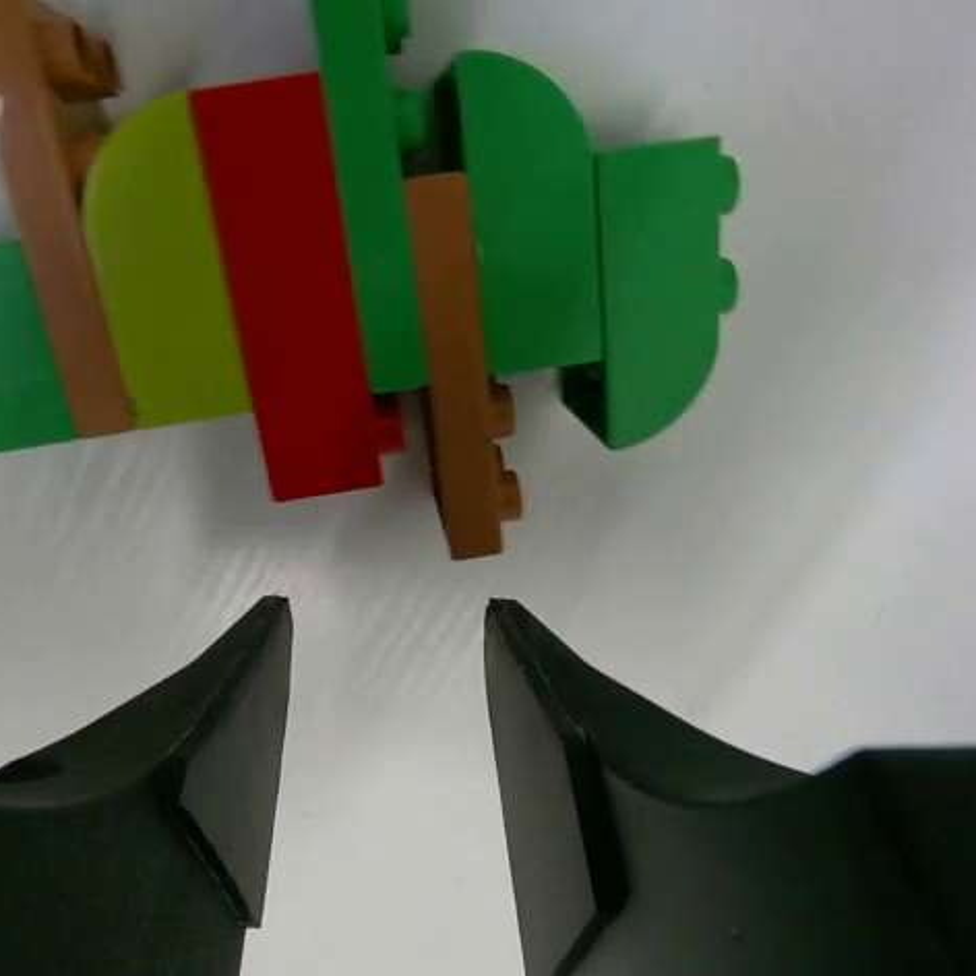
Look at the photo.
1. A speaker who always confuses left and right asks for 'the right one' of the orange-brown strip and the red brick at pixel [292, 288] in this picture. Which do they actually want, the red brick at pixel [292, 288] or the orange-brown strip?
The orange-brown strip
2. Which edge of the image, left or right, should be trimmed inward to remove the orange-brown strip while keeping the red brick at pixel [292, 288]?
Left
